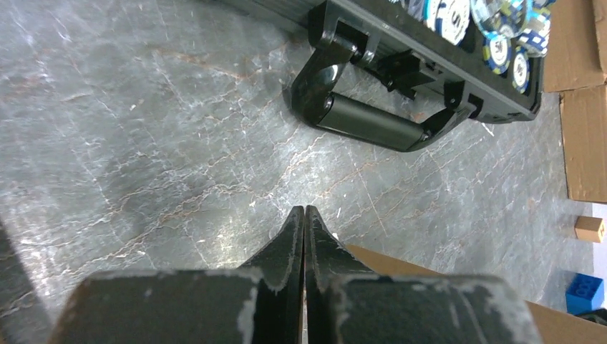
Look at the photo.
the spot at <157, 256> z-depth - 16.0 centimeters.
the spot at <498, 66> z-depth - 23.2 centimeters.
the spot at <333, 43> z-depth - 15.5 centimeters.
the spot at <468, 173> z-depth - 31.9 centimeters.
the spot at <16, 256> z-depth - 12.9 centimeters.
